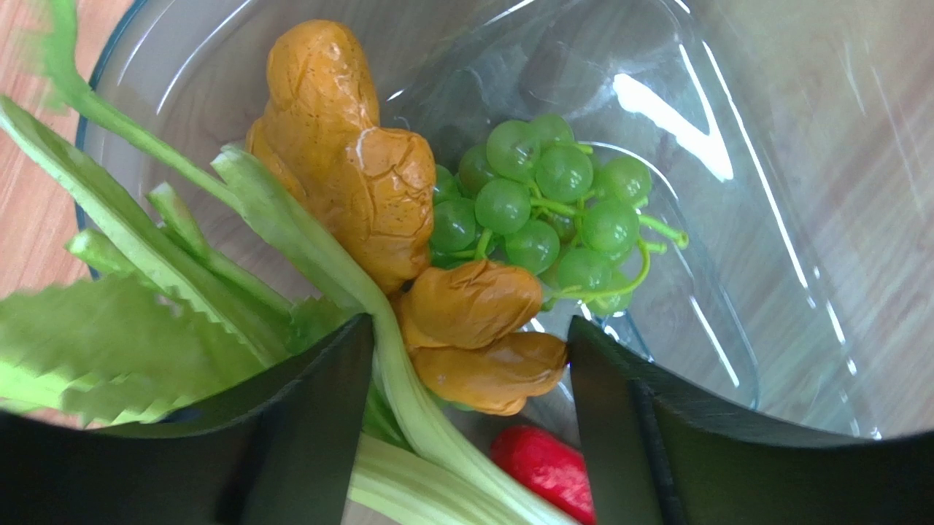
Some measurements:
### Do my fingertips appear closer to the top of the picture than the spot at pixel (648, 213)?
No.

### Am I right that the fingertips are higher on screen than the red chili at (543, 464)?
Yes.

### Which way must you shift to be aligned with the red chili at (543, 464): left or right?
Should be right.

